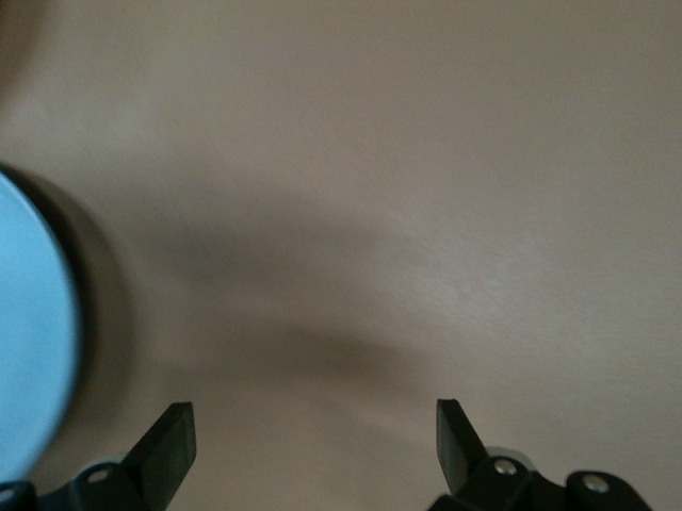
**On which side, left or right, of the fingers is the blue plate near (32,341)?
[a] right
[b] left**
b

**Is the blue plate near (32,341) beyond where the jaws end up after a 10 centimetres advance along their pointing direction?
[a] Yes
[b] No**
b

